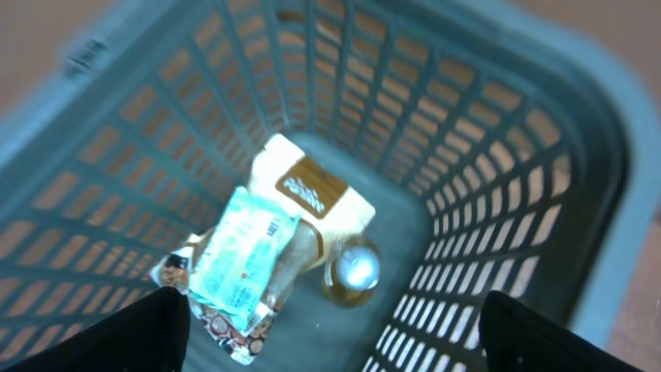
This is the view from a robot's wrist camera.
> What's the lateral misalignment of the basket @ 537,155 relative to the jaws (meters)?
Right: 0.142 metres
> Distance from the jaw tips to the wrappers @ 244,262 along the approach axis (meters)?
0.201 metres
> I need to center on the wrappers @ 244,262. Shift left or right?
Left
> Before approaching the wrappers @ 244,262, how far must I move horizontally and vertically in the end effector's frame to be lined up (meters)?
Left: 0.089 metres, then down: 0.147 metres
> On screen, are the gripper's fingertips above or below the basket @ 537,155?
Below
